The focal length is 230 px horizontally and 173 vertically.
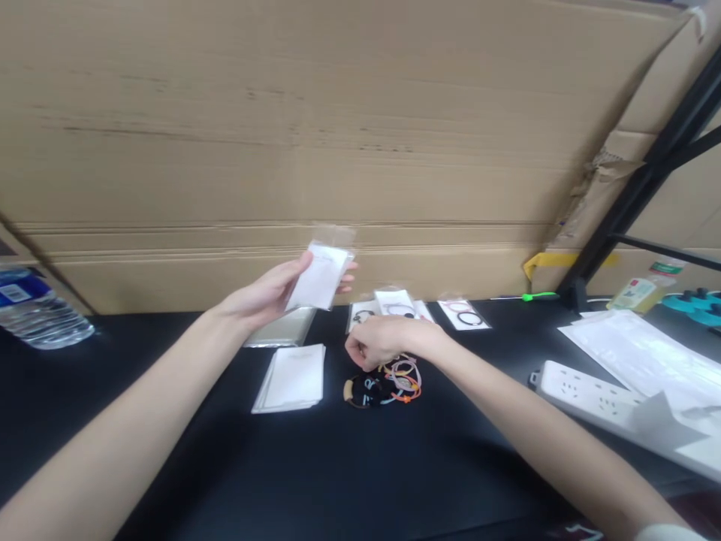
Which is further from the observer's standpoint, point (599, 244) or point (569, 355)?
point (599, 244)

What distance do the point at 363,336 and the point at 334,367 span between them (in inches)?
4.56

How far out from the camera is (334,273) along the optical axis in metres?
0.304

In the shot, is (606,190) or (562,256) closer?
(606,190)

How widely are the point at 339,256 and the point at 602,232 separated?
0.526 metres

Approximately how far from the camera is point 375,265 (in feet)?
1.537

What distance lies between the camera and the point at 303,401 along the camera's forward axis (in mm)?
322

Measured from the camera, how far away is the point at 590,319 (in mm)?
425

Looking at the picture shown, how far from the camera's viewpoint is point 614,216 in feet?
1.227

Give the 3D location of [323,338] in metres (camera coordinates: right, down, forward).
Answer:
(-0.061, 0.154, 0.417)

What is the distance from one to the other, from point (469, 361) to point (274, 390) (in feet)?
0.874

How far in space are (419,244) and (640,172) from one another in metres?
0.411

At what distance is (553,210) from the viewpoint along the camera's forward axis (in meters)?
0.411

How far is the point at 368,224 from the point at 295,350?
1.002 feet

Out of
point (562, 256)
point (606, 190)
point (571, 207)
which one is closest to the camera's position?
point (606, 190)

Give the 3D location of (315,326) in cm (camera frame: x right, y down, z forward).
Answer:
(-8.0, 13.4, 44.7)

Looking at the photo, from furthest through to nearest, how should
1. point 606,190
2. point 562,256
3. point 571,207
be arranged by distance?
point 562,256 > point 571,207 > point 606,190

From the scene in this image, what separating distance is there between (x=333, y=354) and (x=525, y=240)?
0.484 m

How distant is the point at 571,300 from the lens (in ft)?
1.604

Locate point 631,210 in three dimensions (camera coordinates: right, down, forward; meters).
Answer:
(0.512, -0.149, 0.362)

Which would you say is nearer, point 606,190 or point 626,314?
point 606,190

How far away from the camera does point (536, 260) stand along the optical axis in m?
0.473

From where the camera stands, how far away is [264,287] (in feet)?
0.861
